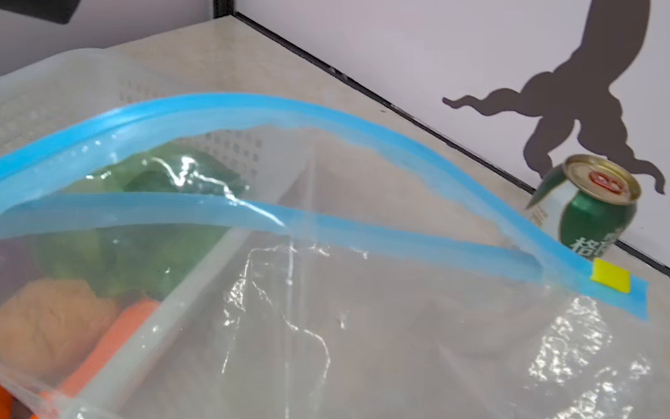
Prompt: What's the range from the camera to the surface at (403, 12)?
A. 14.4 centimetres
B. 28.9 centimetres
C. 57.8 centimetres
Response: C

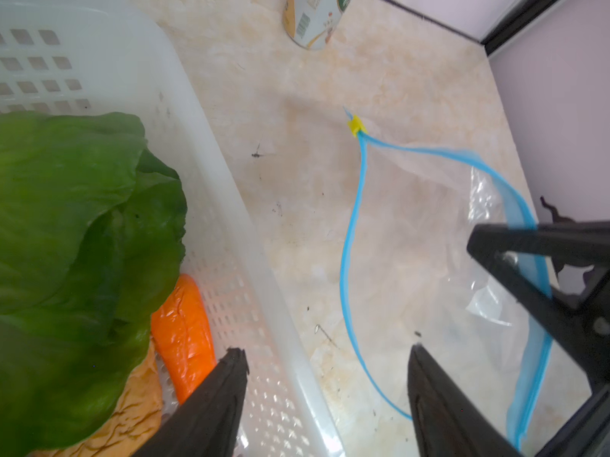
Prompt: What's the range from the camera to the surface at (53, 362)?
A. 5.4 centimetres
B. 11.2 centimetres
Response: B

